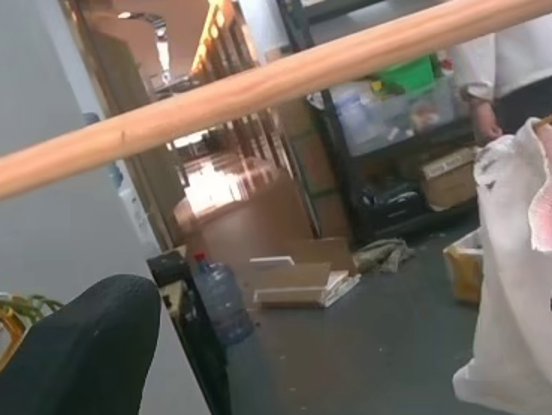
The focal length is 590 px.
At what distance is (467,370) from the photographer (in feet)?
1.79

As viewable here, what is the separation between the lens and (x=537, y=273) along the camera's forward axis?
414mm

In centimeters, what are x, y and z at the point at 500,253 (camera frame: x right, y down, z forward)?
(17.6, 3.6, 45.3)

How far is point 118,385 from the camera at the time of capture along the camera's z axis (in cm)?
8.2

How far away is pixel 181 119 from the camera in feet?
1.04

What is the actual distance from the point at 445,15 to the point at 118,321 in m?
0.31

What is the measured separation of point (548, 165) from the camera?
440 mm

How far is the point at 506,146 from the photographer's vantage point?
0.49m

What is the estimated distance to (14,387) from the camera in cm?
6.7

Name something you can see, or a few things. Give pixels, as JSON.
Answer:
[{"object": "round wooden rail", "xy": [281, 78]}]

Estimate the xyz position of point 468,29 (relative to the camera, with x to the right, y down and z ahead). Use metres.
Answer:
(0.114, -0.105, 0.352)

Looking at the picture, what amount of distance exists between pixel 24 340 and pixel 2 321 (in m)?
0.37

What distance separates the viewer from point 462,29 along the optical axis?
0.35 m

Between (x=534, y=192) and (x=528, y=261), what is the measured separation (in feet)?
0.21
